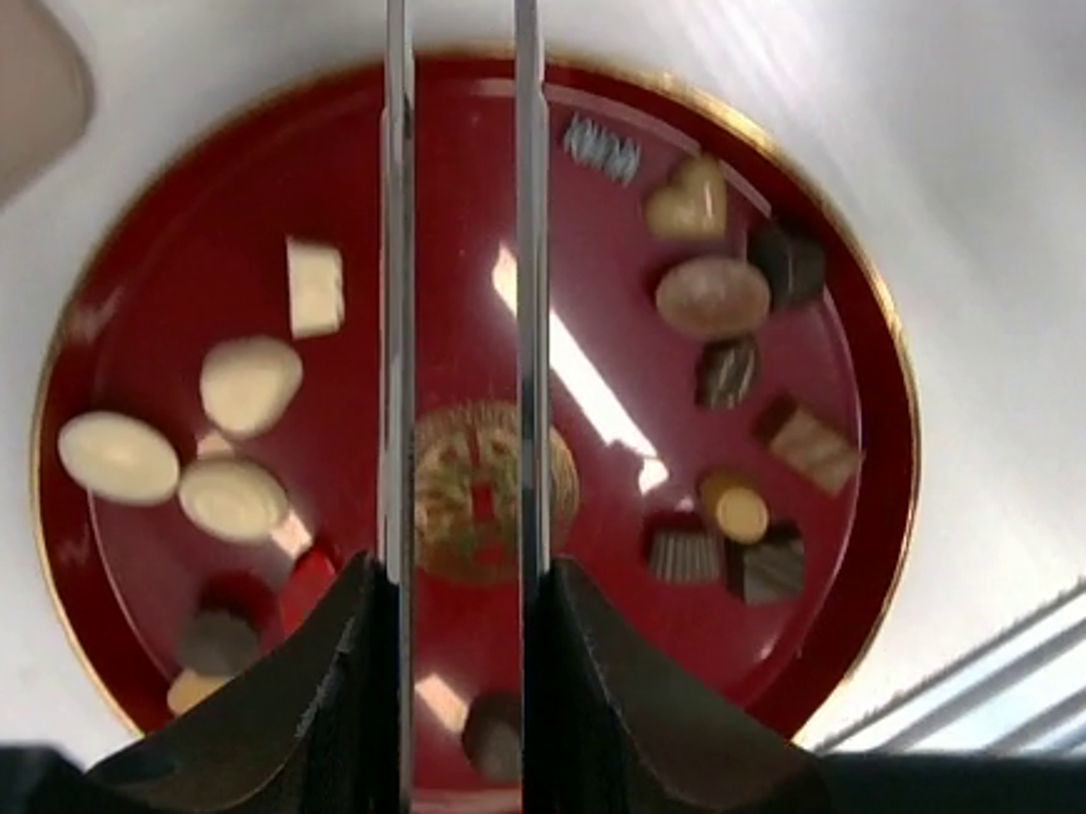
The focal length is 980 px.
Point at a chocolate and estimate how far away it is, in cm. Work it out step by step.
Pixel: (725, 373)
Edge pixels: (727, 343), (727, 408)
Span in pixels = 408 - 343 = 65 px
Actual span ≈ 2.2 cm
Distance from the camera = focal length · actual span / span in pixels = 980 · 2.2 / 65 = 33.2 cm
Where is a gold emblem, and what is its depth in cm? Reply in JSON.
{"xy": [465, 485], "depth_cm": 35.3}
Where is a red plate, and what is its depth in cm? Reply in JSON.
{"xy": [188, 275], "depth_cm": 32.5}
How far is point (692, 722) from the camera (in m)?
0.083
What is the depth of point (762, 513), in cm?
34.5
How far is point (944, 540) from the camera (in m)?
0.374
